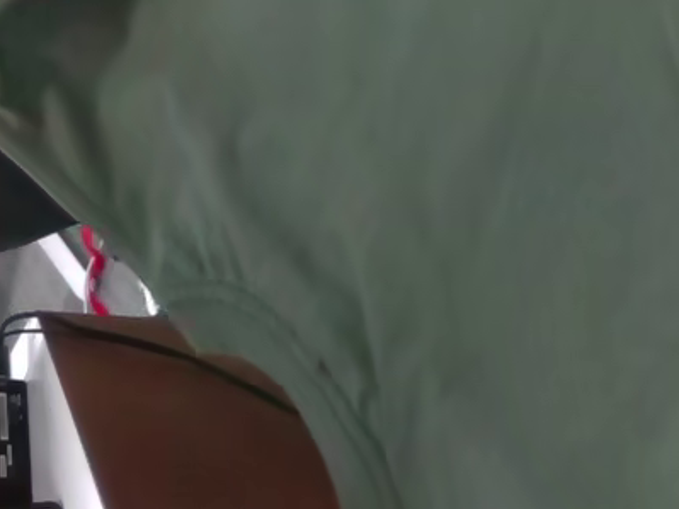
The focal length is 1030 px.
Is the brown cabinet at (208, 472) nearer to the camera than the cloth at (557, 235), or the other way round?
Should be the cloth.

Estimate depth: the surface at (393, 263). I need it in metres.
Depth: 0.310 meters.

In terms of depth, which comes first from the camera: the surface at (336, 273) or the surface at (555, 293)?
the surface at (555, 293)

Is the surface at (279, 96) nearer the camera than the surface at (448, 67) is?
No.

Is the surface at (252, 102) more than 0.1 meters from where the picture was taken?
Yes.

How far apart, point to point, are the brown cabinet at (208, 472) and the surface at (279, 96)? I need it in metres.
Close to 0.438 meters.

